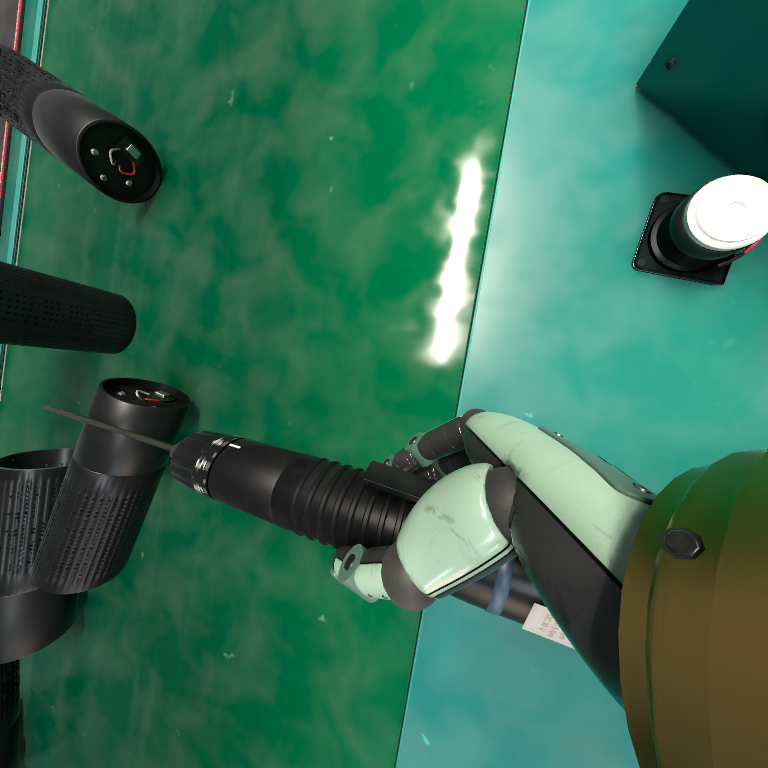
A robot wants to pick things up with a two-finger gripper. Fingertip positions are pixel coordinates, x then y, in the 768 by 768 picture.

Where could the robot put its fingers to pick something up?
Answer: [[126, 443], [161, 377]]

